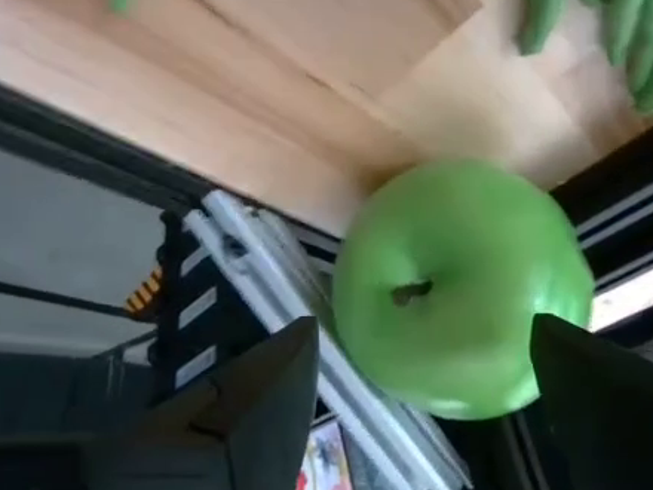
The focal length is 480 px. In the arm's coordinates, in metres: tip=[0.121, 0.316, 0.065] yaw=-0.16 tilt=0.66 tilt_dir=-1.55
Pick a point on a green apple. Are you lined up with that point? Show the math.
Green apple: at (462, 260)
Going straight down, the gripper lands at: (390, 110)
Offset right in the picture ~ 0.013 m
Offset up in the picture ~ -0.011 m
Picture right, in the arm's axes = (cos(yaw), sin(yaw)) = (cos(-0.16), sin(-0.16)) = (0.987, -0.159)
Picture up, in the arm's axes = (-sin(yaw), cos(yaw)) = (0.159, 0.987)
Move = offset right * picture right + offset up * picture up = 0.013 * (0.987, -0.159) + (-0.011) * (0.159, 0.987) = (0.011, -0.013) m
Target = tip + move = (0.121, 0.316) + (0.011, -0.013) = (0.132, 0.303) m
Distance to move = sqrt(0.011**2 + (-0.013)**2) = 0.017 m
Lined up (within 0.02 m)? 0.017 < 0.02, so yes
